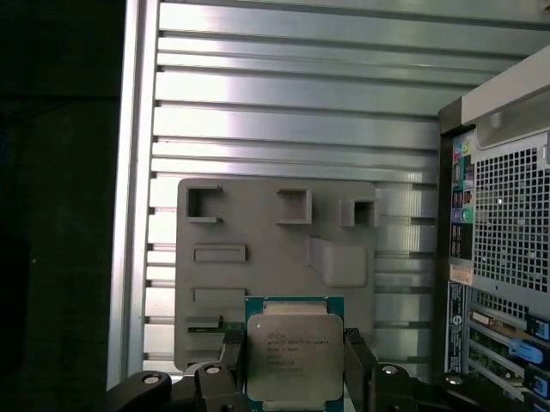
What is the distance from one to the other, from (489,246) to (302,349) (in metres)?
0.252

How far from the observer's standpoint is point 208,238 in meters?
0.371

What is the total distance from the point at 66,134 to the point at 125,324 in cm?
106.3

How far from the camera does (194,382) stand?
111mm

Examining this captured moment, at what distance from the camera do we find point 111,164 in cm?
119.0

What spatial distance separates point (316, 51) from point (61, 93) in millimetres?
1141

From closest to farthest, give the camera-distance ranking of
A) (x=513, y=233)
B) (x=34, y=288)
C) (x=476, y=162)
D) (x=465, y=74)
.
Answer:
(x=513, y=233) → (x=476, y=162) → (x=465, y=74) → (x=34, y=288)

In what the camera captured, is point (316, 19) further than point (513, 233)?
Yes

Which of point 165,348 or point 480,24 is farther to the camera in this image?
point 480,24

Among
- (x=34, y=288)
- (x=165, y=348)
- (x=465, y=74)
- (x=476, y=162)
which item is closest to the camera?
(x=476, y=162)

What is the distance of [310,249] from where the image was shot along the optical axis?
361 mm

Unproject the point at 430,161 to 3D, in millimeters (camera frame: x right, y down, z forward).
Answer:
(181, -55, 393)

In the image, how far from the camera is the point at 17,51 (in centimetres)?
117.4

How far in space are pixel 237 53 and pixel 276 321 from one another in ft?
1.077

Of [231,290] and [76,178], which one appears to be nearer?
[231,290]

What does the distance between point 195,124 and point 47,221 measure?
1068 mm

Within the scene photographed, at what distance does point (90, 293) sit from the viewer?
3.849 ft

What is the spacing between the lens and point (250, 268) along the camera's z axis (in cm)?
37.2

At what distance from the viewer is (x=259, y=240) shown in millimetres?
374

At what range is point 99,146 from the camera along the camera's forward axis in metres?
1.189

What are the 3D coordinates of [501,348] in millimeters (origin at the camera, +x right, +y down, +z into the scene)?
(213, 131, 316)

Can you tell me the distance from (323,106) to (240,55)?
0.362 ft

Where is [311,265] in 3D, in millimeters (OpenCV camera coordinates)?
(40, 59, 357)
